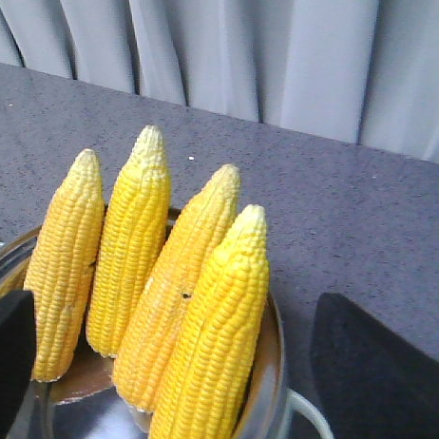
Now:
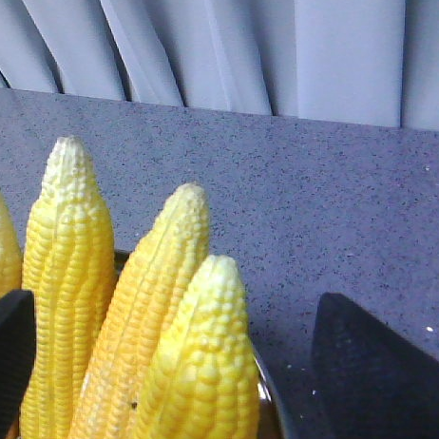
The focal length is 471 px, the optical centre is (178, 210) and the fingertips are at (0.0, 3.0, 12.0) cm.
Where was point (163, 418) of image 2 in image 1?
[217, 289]
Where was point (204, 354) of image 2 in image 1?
[243, 256]
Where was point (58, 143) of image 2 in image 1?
[147, 129]
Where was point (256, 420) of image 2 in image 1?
[265, 299]
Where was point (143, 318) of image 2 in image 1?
[195, 243]
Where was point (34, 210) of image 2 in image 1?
[125, 171]
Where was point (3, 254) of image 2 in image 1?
[97, 197]
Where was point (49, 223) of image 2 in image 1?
[136, 180]
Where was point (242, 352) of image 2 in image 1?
[263, 258]
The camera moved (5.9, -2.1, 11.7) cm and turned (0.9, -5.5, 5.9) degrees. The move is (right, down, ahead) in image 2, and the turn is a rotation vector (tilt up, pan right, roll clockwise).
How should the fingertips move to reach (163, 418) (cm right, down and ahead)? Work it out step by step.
In image 1: (217, 289)
Lens distortion: small
Corrected for the turn = (217, 289) rotated by (-0.9, 5.5, -5.9) degrees = (272, 291)
Parallax in y = 291 - 418 = -127 px
Pixels from centre = 291 - 210 = 81 px
Depth = (focal length · move down - pixels from centre · move ahead) / parallax = (471 · (-2.1) - 81 · 11.7) / (-127) = (-989.1 - 947.7) / (-127) = -1936.8 / (-127) = 15.3 cm
Right of the camera = (x - centre x) · depth / focal length = (163 - 178) · 15.3 / 471 = -0.5 cm
Down from the camera = (y - centre y) · depth / focal length = (418 - 210) · 15.3 / 471 = 6.8 cm
Offset = (right, down, depth) - fingertips = (-0.5, 6.8, 15.3) - (0.0, 3.0, 12.0) = (-0.5, 3.8, 3.3) cm
If I closed now, would that point be between the fingertips? no
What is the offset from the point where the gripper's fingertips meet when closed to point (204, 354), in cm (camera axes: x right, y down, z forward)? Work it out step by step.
In image 1: (243, 256)
Lens distortion: small
Corrected for the turn = (243, 256) rotated by (-0.9, 5.5, -5.9) degrees = (295, 255)
Parallax in y = 255 - 354 = -99 px
Pixels from centre = 255 - 210 = 45 px
Depth = (focal length · move down - pixels from centre · move ahead) / parallax = (471 · (-2.1) - 45 · 11.7) / (-99) = (-989.1 - 526.5) / (-99) = -1515.6 / (-99) = 15.3 cm
Right of the camera = (x - centre x) · depth / focal length = (204 - 178) · 15.3 / 471 = 0.8 cm
Down from the camera = (y - centre y) · depth / focal length = (354 - 210) · 15.3 / 471 = 4.7 cm
Offset = (right, down, depth) - fingertips = (0.8, 4.7, 15.3) - (0.0, 3.0, 12.0) = (0.8, 1.7, 3.3) cm
If I closed now, would that point be between the fingertips? no
